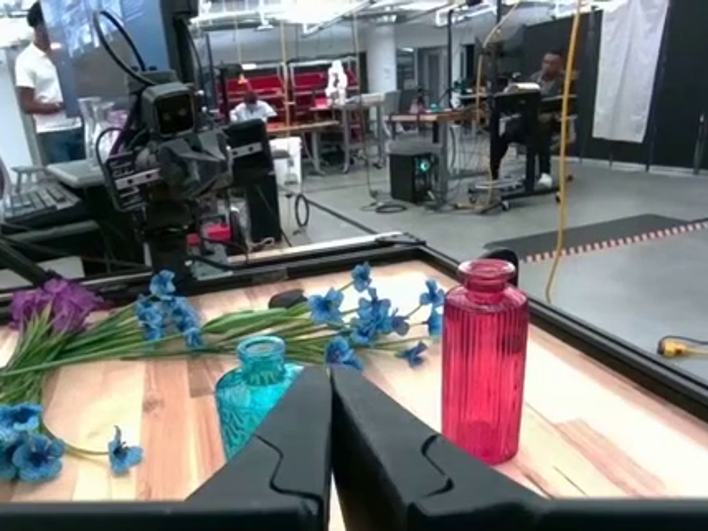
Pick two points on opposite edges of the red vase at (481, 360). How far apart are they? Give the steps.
True size ≈ 5.0 cm
Opposite edges: (442, 359), (523, 363)
Size in the image = √((523 - 442)² + (363 - 359)²) = 81 px
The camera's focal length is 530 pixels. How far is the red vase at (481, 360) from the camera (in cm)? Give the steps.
Depth = focal length × true size / size in the image = 530 × 5.0 / 81 = 32.7 cm
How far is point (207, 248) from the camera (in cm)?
80.2
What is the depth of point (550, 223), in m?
3.78
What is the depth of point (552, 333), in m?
0.51
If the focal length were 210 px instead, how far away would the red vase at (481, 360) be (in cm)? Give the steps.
Depth = focal length × true size / size in the image = 210 × 5.0 / 81 = 13.0 cm
